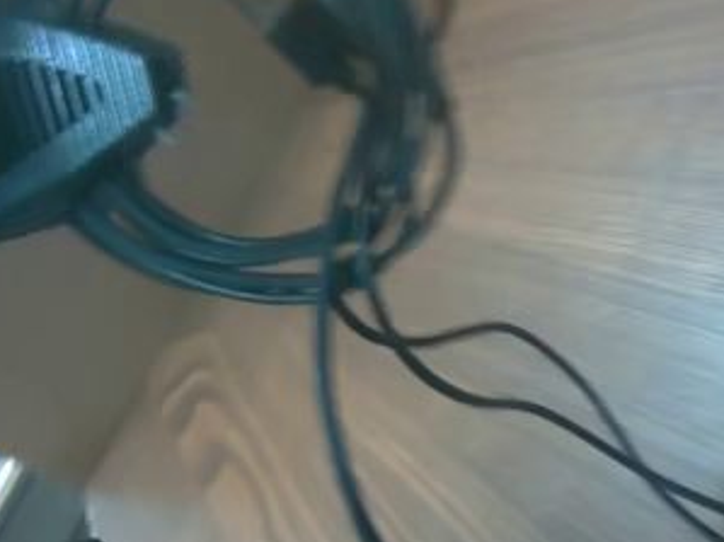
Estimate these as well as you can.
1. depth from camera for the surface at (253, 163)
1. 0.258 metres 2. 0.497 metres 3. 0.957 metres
3
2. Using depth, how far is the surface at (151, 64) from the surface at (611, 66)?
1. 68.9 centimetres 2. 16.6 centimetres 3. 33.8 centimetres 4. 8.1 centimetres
3
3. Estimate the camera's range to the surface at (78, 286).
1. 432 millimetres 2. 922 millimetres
2
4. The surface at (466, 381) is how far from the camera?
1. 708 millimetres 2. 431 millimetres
2
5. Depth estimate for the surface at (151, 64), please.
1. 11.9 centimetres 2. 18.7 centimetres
2
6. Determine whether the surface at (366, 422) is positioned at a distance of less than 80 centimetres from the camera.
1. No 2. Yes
2
